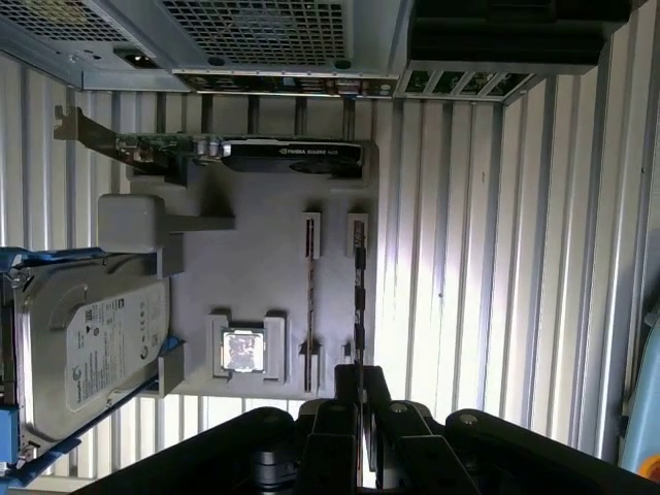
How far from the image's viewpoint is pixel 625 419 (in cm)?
33.4

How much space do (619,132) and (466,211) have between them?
136 mm

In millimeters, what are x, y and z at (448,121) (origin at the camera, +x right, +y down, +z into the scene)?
(94, -104, 324)

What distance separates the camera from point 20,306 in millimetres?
197

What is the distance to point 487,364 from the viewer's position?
1.116 feet

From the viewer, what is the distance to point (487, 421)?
10.7cm

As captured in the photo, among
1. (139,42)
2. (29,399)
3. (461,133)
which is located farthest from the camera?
(461,133)

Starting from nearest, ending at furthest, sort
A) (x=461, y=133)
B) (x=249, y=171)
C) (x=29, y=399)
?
(x=29, y=399)
(x=249, y=171)
(x=461, y=133)

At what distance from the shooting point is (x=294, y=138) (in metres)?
0.255

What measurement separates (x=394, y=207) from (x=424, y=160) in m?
0.045

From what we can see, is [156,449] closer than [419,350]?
No

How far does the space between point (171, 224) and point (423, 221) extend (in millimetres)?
196

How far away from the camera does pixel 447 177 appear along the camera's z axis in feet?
1.075

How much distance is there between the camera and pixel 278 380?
332 mm

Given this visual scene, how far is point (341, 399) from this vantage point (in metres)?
0.128

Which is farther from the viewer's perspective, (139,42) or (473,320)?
(473,320)

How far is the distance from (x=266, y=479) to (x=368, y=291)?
0.240 meters

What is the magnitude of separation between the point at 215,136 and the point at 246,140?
0.021 m

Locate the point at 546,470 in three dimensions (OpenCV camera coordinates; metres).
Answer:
(0.046, 0.047, 0.087)

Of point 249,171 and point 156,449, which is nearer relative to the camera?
point 249,171

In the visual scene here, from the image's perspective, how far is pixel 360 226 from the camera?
0.313m

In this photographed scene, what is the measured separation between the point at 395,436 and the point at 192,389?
0.289 m

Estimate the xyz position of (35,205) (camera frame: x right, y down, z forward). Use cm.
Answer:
(-25.4, -4.0, 34.7)
